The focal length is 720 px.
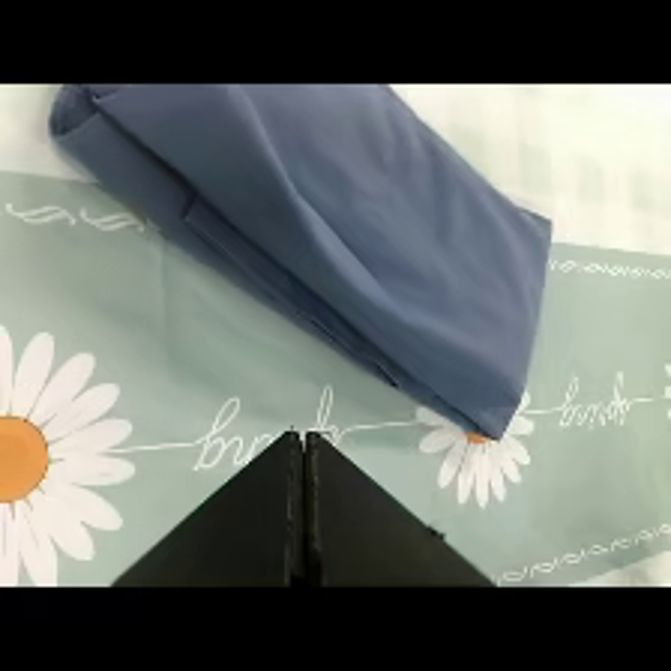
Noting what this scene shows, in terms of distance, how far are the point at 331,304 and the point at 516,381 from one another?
0.493ft

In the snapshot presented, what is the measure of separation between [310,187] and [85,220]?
141 millimetres

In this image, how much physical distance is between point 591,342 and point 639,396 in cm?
8.0

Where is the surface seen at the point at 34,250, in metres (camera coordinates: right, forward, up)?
(-0.129, 0.333, 0.045)

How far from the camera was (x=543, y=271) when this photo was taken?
548mm

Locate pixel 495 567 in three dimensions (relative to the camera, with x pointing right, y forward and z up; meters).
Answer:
(0.126, 0.493, -0.151)

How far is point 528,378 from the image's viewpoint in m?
0.540

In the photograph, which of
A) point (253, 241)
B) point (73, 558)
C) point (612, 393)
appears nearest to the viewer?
point (73, 558)

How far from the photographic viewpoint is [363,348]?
439 millimetres

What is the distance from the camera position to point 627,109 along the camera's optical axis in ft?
2.194

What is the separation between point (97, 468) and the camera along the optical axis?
1.114 feet

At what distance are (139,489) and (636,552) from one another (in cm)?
44.3

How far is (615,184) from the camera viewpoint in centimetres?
64.2

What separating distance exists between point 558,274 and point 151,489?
37.8cm

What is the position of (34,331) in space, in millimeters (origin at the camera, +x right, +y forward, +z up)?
(-127, 329, 7)

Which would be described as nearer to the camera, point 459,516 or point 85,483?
point 85,483

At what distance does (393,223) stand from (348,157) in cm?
5.0

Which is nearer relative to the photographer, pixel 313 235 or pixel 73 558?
pixel 73 558

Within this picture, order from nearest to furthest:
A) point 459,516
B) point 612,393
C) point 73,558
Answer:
point 73,558 < point 459,516 < point 612,393

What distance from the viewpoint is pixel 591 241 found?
61.0 centimetres

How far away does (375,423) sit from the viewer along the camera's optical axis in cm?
44.4

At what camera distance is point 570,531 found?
0.548 m

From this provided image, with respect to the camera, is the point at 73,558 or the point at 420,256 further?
the point at 420,256
